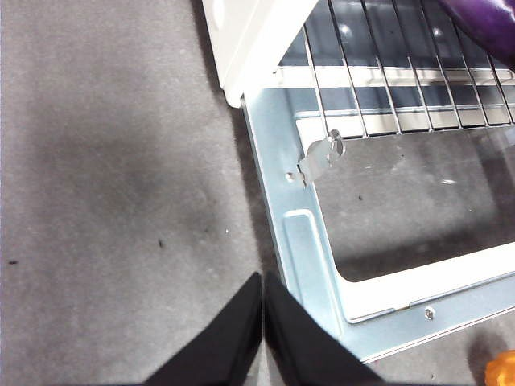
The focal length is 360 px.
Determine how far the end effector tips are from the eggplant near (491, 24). about 25.3 cm
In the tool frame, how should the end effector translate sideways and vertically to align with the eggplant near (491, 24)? right by 15.8 cm and up by 9.2 cm
